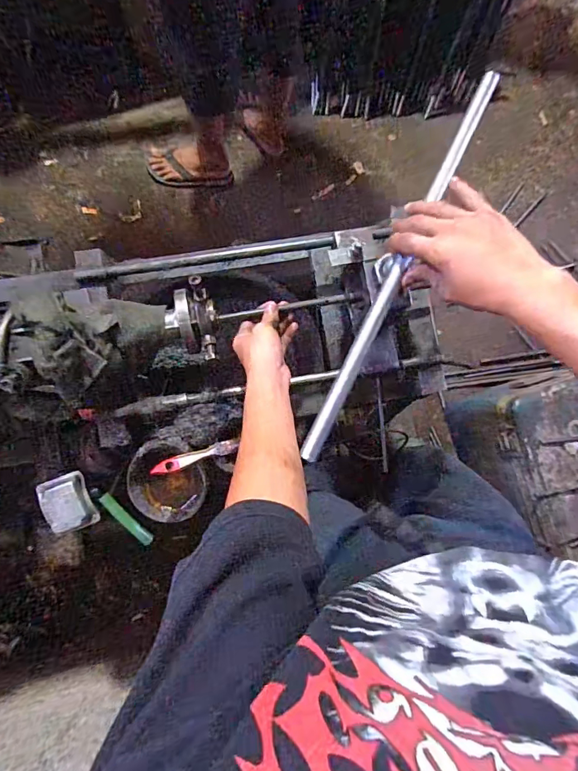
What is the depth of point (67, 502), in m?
0.659
